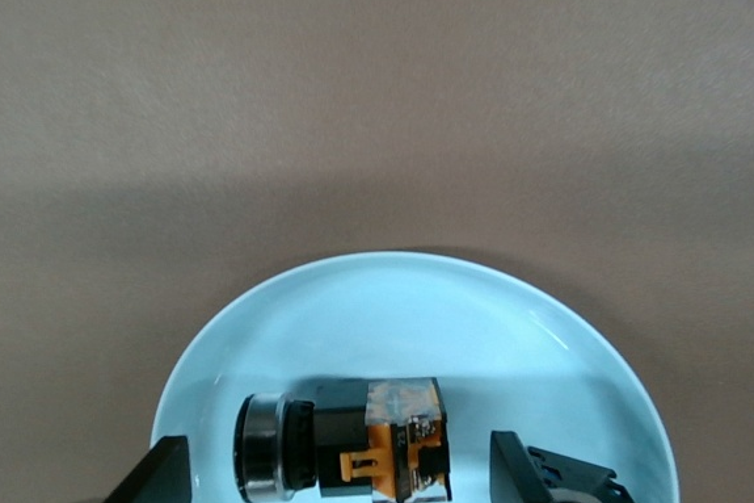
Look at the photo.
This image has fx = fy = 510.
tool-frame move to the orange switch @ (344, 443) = 0.1 centimetres right / 0.6 centimetres up / 1.2 centimetres back
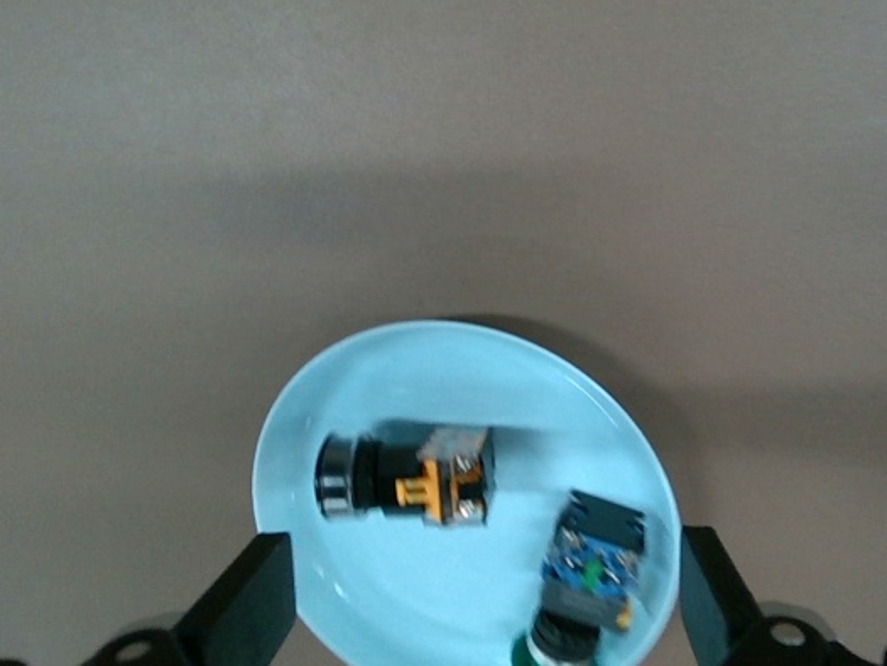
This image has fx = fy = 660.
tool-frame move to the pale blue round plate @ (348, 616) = 7.6 centimetres left / 10.1 centimetres down / 13.4 centimetres forward
